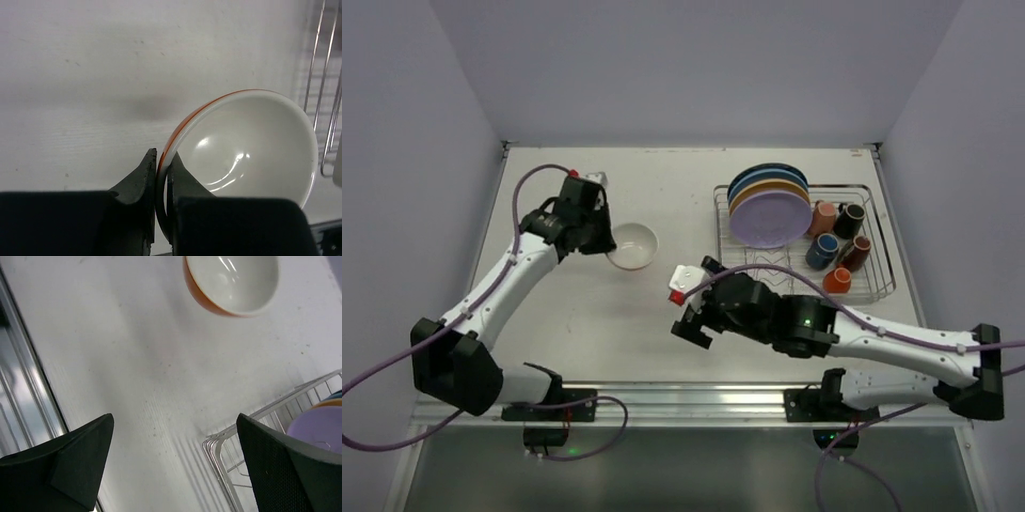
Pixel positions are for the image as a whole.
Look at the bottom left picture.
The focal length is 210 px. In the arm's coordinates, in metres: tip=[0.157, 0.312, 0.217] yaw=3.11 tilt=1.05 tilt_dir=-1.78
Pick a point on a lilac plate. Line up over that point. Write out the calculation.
Lilac plate: at (320, 429)
Going straight down, the gripper lands at: (138, 416)
Gap right in the picture ≈ 0.287 m
Gap up in the picture ≈ -0.023 m
Picture right, in the arm's axes = (cos(yaw), sin(yaw)) = (cos(3.11), sin(3.11)) = (-1.000, 0.032)
Picture up, in the arm's axes = (-sin(yaw), cos(yaw)) = (-0.032, -1.000)
Move = gap right · picture right + gap up · picture up = 0.287 · (-1.000, 0.032) + (-0.023) · (-0.032, -1.000) = (-0.286, 0.032) m
Goal = tip + move = (0.157, 0.312) + (-0.286, 0.032) = (-0.129, 0.344) m
Distance to move = √((-0.286)² + 0.032²) = 0.288 m
Already lined up (within 0.02 m)? 0.288 ≥ 0.02, so no
